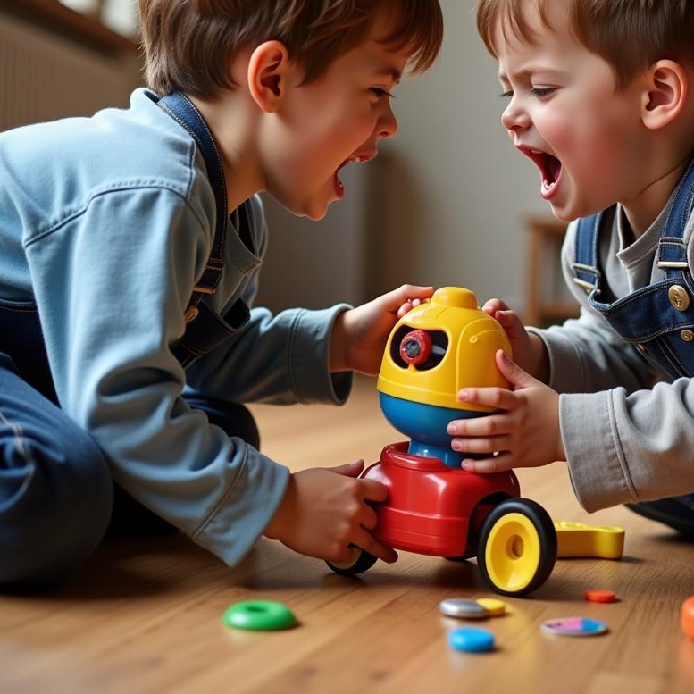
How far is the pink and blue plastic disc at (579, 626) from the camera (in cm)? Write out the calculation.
Endpoints: (541, 627), (608, 627)
Actual size ≈ 5.2 cm
Size in pixels = 608 − 541 = 67 px
Focal length ≈ 1140 px
Depth = focal length × actual size ÷ size in pixels = 1140 × 5.2 ÷ 67 = 88.5 cm
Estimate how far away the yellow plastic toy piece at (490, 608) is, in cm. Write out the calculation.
Endpoints: (477, 602), (505, 603)
Actual size ≈ 2.3 cm
Size in pixels = √((505 − 477)² + (603 − 602)²) = 28 px
Depth = focal length × actual size ÷ size in pixels = 1140 × 2.3 ÷ 28 = 93.6 cm
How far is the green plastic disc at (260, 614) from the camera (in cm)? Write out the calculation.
Endpoints: (222, 616), (296, 617)
Actual size ≈ 5.6 cm
Size in pixels = √((296 − 222)² + (617 − 616)²) = 74 px
Depth = focal length × actual size ÷ size in pixels = 1140 × 5.6 ÷ 74 = 86.3 cm
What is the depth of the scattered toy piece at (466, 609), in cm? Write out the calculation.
Endpoints: (439, 610), (486, 610)
Actual size ≈ 3.8 cm
Size in pixels = 486 − 439 = 47 px
Depth = focal length × actual size ÷ size in pixels = 1140 × 3.8 ÷ 47 = 92.2 cm
